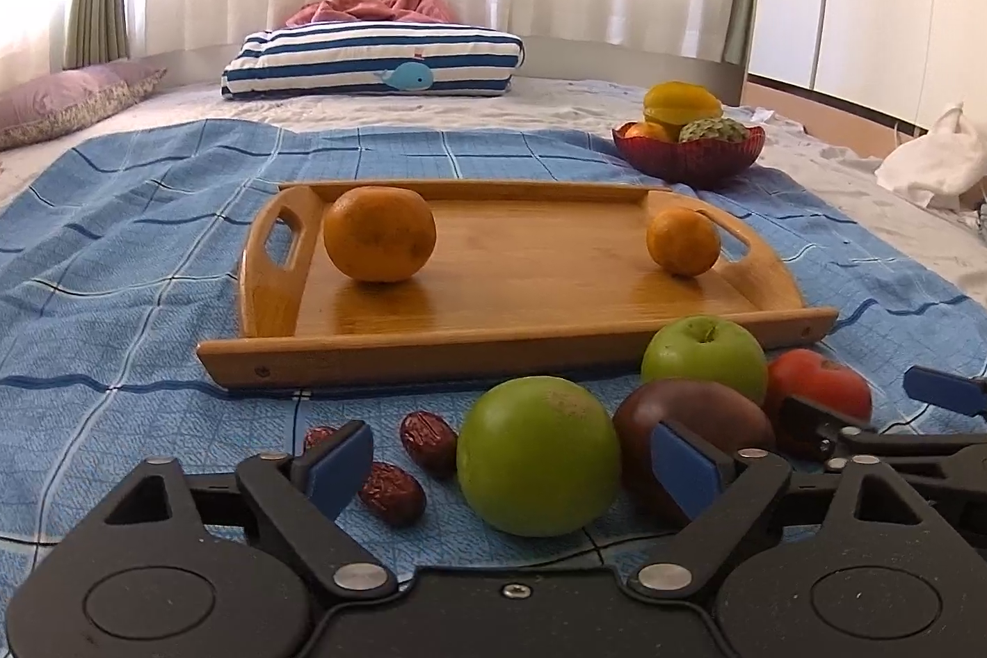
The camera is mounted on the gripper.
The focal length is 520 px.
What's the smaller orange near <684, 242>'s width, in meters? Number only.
0.053
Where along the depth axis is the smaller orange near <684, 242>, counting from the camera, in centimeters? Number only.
33.6
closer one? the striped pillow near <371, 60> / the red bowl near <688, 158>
red bowl
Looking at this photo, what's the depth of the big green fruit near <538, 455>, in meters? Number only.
0.157
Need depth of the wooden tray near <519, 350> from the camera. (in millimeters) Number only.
247
